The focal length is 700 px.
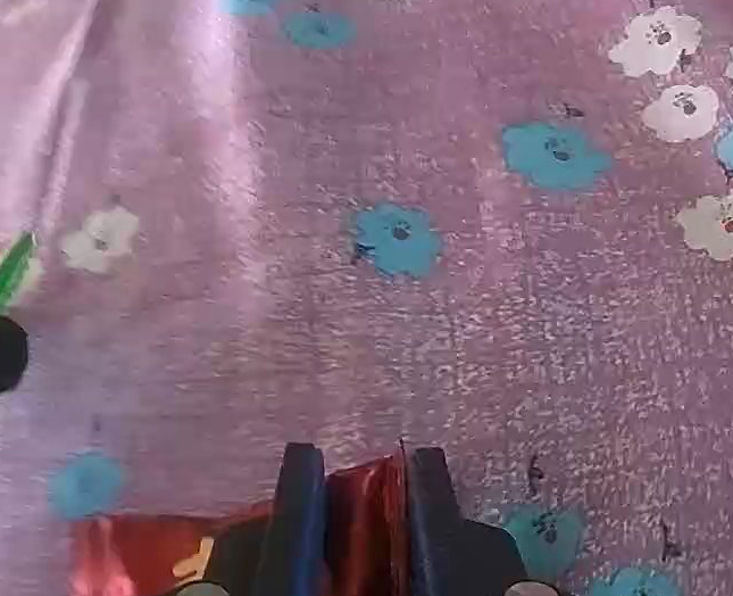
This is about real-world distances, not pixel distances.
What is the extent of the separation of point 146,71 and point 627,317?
0.180 meters

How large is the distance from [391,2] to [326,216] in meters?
0.091

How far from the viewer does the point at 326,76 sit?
0.206m

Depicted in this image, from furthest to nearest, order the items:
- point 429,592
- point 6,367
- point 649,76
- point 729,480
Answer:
point 649,76, point 6,367, point 729,480, point 429,592

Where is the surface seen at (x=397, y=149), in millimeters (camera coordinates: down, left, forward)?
(-40, -8, 185)

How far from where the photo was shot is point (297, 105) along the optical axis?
202mm

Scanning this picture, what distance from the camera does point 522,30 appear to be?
7.83 inches

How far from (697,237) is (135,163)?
0.162m

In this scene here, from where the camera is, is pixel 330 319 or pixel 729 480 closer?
pixel 729 480

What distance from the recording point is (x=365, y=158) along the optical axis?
18.5 centimetres

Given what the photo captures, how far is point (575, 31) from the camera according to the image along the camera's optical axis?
19.4 centimetres

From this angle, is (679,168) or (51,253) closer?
(679,168)

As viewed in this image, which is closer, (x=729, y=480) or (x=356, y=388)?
(x=729, y=480)

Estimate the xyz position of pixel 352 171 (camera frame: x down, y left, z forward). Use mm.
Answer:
(-34, 4, 184)

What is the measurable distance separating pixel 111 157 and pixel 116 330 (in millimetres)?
67

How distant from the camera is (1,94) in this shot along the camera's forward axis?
0.821 ft

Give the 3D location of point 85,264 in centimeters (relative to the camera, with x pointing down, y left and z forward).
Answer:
(-0.9, 8.1, 19.0)

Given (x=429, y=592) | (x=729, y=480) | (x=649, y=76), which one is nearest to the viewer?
(x=429, y=592)

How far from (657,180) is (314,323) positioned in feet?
0.299

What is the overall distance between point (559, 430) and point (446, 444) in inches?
0.91

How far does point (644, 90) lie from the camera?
0.577ft

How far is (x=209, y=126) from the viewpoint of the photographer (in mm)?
206

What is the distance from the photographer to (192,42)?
0.757ft
